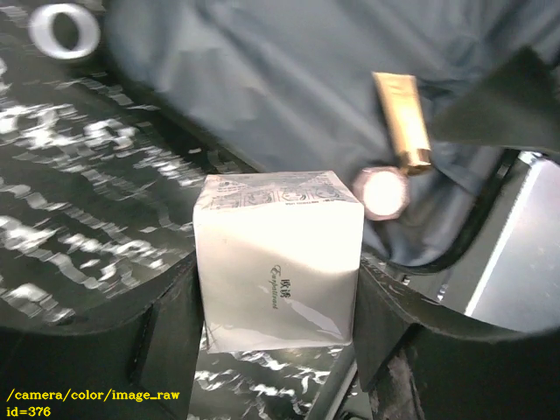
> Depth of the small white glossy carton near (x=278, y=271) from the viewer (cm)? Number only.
11.8
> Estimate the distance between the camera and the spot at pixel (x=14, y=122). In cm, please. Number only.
33.7
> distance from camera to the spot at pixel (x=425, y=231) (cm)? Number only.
39.0
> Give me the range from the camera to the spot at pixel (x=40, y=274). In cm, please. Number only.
35.1
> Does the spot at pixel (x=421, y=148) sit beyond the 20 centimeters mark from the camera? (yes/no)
Yes.
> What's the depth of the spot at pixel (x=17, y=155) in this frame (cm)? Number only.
33.9
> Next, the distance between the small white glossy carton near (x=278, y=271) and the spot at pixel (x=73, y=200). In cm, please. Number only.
32.3
